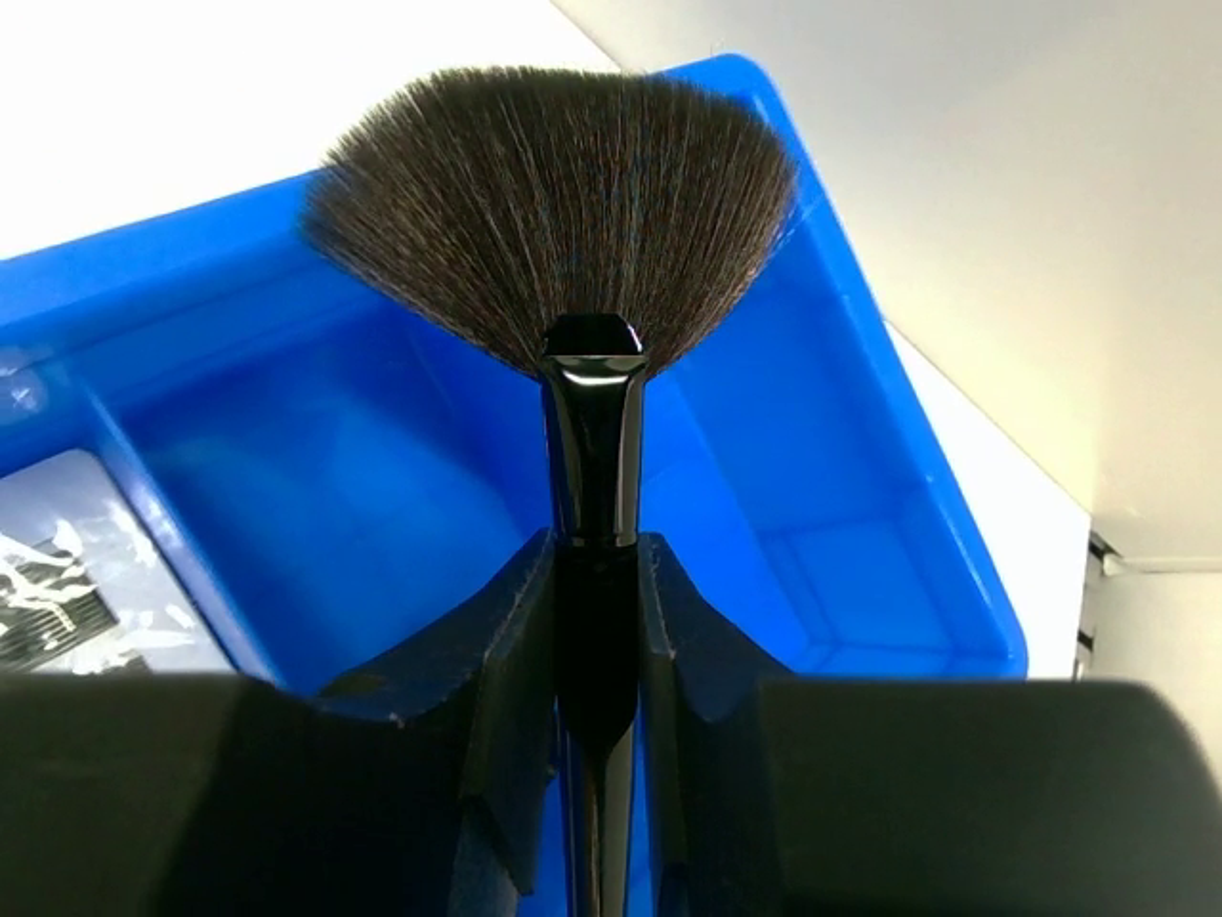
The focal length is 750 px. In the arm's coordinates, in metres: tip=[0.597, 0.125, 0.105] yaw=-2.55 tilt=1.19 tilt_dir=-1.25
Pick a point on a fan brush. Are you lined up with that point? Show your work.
Fan brush: pixel (566, 209)
Going straight down, the gripper lands at: (453, 572)
Offset right in the picture ~ -0.030 m (measured in the arm's xy plane; from this camera angle, the point appears right of the landing spot)
Offset up in the picture ~ 0.044 m
Picture right, in the arm's axes = (cos(yaw), sin(yaw)) = (cos(-2.55), sin(-2.55)) = (-0.830, -0.558)
Picture up, in the arm's axes = (-sin(yaw), cos(yaw)) = (0.558, -0.830)
Move = offset right * picture right + offset up * picture up = -0.030 * (-0.830, -0.558) + 0.044 * (0.558, -0.830) = (0.049, -0.020) m
Target = tip + move = (0.597, 0.125) + (0.049, -0.020) = (0.646, 0.105) m
Distance to move = sqrt(0.049**2 + (-0.020)**2) = 0.053 m
Lined up (within 0.02 m)? 0.053 >= 0.02, so no
